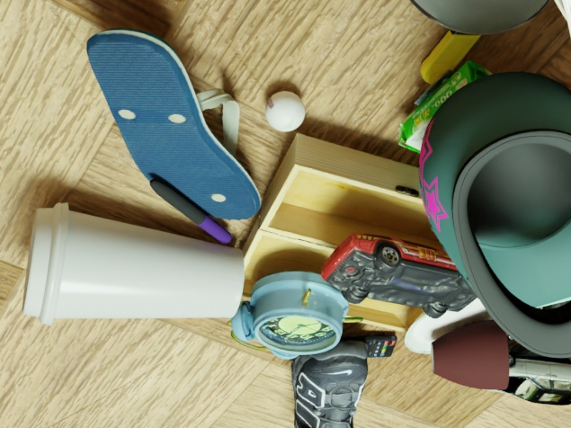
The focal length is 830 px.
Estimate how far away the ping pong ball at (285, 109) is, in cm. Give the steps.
Opposite edges: (284, 90), (284, 132)
Real size parallel to the image plane: about 4.2 cm
Size in the image = 132 - 90 = 42 px
Depth = focal length * real size / size in the image = 830 * 4.2 / 42 = 83.0 cm
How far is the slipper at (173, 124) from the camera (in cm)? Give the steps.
Opposite edges: (114, 30), (223, 219)
Real size parallel to the image plane: about 21.5 cm
Size in the image = sqrt((223 - 114)^2 + (219 - 30)^2) = 218 px
Depth = focal length * real size / size in the image = 830 * 21.5 / 218 = 81.9 cm
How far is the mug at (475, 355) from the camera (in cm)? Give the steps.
Opposite edges: (432, 354), (509, 354)
Real size parallel to the image plane: about 9.7 cm
Size in the image = 509 - 432 = 77 px
Depth = focal length * real size / size in the image = 830 * 9.7 / 77 = 104.6 cm
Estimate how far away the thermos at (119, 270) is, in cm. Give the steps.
Opposite edges: (29, 260), (243, 286)
Real size parallel to the image plane: about 23.8 cm
Size in the image = sqrt((243 - 29)^2 + (286 - 260)^2) = 216 px
Depth = focal length * real size / size in the image = 830 * 23.8 / 216 = 91.5 cm
